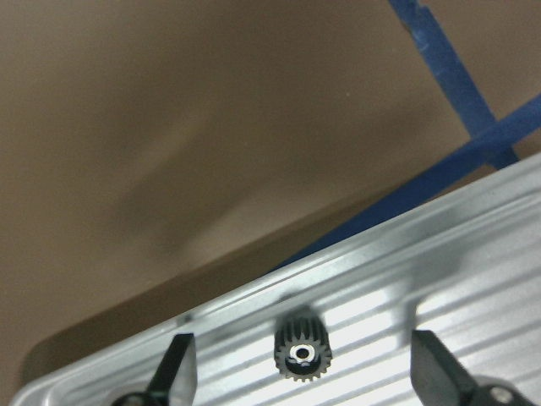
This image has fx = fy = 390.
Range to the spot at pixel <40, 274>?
About 16.1 cm.
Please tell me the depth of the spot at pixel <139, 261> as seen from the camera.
The depth is 15.7 cm.
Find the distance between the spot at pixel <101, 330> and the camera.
Close to 16.4 cm.
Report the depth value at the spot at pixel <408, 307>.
It's roughly 15.2 cm from the lens.
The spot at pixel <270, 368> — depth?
Estimated at 16.1 cm.
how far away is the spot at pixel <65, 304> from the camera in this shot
Somewhere near 16.3 cm.
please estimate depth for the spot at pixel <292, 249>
Somewhere near 15.2 cm.
